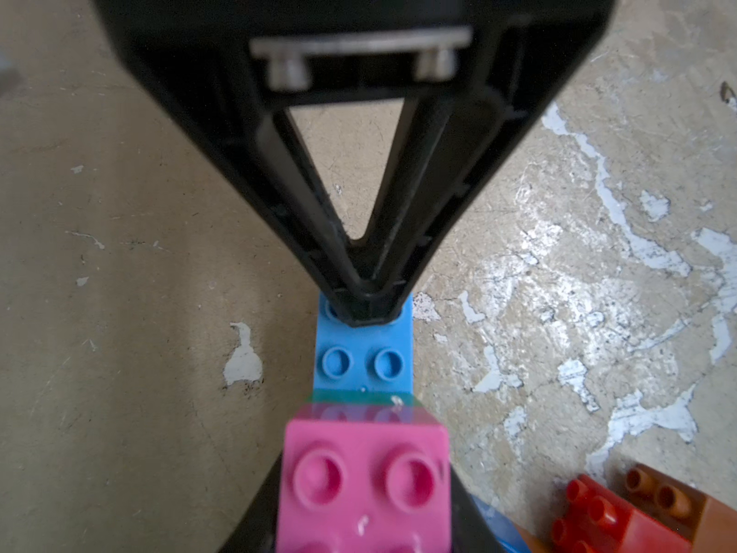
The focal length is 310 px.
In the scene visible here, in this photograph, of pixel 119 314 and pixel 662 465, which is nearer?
pixel 662 465

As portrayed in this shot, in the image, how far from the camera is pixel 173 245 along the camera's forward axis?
17.8 centimetres

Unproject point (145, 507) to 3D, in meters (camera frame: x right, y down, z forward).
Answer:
(-0.110, 0.106, 0.152)

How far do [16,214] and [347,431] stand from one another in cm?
26.6

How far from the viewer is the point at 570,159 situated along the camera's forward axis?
6.65 inches

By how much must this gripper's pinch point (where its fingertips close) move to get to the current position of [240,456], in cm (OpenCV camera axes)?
(-6.2, 3.4, 5.7)

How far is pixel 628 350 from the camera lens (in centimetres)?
14.8

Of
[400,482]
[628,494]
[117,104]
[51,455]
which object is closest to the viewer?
[400,482]

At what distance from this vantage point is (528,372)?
0.150 metres

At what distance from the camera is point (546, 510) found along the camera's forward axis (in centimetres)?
13.8

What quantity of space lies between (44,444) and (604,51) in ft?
1.219

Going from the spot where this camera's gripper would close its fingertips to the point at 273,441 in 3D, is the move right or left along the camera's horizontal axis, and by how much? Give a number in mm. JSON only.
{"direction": "left", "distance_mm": 46}

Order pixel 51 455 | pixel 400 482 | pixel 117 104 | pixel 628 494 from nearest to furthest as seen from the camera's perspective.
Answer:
pixel 400 482 → pixel 628 494 → pixel 51 455 → pixel 117 104

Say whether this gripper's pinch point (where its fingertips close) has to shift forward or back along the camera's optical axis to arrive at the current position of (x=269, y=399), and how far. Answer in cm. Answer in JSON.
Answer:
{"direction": "forward", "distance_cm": 6.1}

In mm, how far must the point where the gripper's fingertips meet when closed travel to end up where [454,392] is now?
70

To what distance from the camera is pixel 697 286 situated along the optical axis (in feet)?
0.497

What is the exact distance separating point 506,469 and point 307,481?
122mm

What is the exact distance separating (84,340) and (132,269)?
4.4cm

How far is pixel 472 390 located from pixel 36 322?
24.5 cm

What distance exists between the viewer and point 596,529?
0.117 metres

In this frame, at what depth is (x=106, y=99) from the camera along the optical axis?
0.204m

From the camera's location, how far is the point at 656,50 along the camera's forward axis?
0.582 ft

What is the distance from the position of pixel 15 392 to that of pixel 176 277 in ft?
0.347

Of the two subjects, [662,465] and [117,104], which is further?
[117,104]

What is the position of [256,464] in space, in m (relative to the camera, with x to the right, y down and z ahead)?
(-0.055, 0.086, 0.152)

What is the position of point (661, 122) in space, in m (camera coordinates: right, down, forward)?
(0.159, -0.078, 0.169)

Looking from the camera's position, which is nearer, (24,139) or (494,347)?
(494,347)
